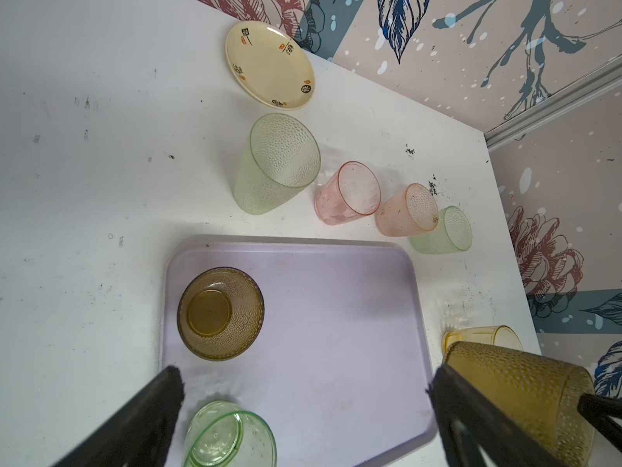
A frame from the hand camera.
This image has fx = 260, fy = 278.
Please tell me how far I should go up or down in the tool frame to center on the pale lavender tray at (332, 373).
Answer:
22.7 cm down
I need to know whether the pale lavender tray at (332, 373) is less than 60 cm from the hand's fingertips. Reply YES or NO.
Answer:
YES
